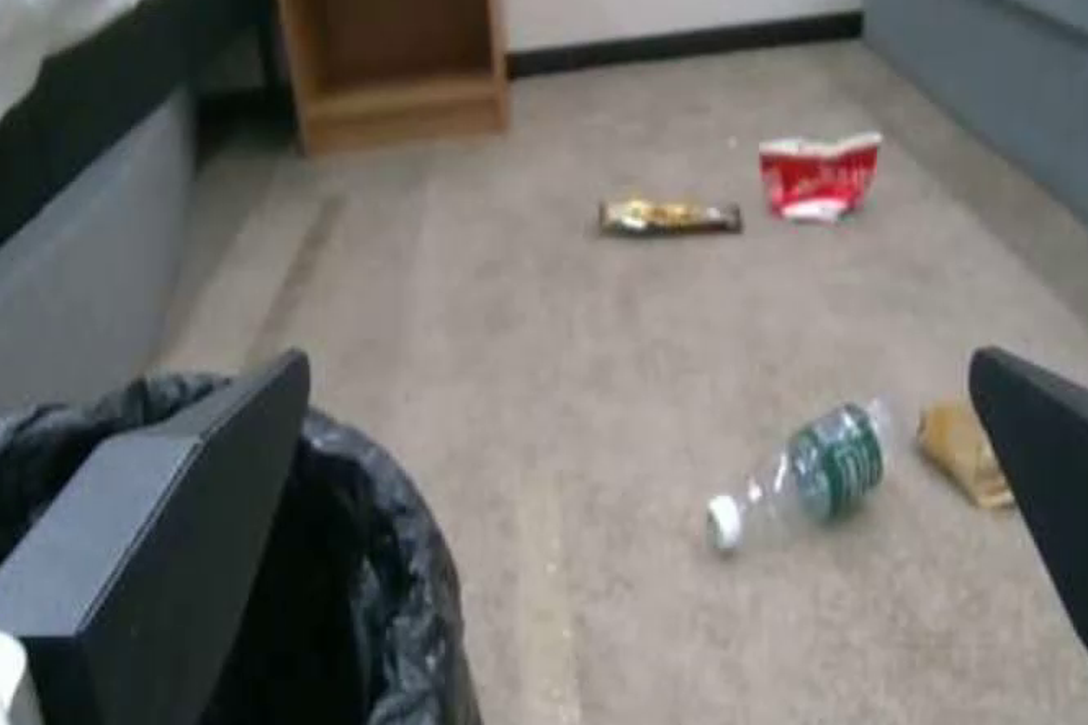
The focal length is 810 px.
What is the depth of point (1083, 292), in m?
0.92
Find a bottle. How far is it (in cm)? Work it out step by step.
Location: (833, 460)
Edge pixels: (710, 541), (891, 428)
Apparent size = √((891 − 710)² + (541 − 428)²) = 213 px
Actual size ≈ 16.9 cm
Depth = focal length × actual size ÷ apparent size = 810 × 16.9 ÷ 213 = 64.3 cm
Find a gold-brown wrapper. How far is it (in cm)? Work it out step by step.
Location: (637, 218)
Edge pixels: (599, 216), (740, 216)
Apparent size = 740 − 599 = 141 px
Actual size ≈ 20.1 cm
Depth = focal length × actual size ÷ apparent size = 810 × 20.1 ÷ 141 = 115.5 cm
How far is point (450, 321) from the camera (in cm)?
101.8
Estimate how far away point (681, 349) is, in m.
0.92
